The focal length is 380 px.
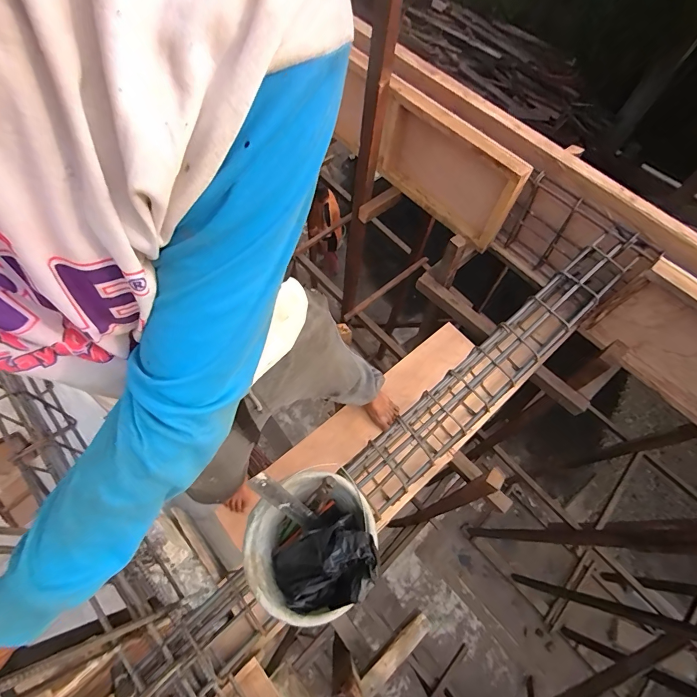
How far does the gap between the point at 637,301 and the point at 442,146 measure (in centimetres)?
87.7

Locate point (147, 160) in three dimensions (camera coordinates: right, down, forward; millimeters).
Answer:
(-81, -76, 154)

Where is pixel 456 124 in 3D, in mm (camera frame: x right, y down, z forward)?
(394, -814, 1382)

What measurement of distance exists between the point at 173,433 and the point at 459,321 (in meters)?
1.394

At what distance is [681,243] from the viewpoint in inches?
46.87

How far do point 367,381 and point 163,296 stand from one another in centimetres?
95.0

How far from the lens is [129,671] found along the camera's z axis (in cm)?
74.0

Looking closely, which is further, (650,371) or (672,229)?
(650,371)

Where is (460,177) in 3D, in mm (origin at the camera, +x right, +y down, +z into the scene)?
(433, -664, 1473)

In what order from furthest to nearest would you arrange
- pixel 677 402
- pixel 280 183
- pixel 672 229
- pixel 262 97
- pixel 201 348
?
pixel 677 402, pixel 672 229, pixel 201 348, pixel 280 183, pixel 262 97

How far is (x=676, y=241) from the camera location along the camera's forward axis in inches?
47.15

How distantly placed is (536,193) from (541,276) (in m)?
0.348

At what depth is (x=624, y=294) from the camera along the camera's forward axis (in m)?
1.264

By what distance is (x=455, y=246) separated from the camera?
4.470 feet

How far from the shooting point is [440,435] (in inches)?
50.78

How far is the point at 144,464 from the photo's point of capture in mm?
278

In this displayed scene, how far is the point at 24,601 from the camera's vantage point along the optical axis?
0.284 meters

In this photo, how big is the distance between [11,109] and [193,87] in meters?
0.068

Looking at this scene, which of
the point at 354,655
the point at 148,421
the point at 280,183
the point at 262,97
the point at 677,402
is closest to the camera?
the point at 262,97

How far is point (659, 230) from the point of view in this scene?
120.9 cm

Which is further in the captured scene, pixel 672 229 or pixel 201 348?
pixel 672 229

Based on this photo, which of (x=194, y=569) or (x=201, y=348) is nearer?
(x=201, y=348)

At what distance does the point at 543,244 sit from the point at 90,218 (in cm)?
163.6
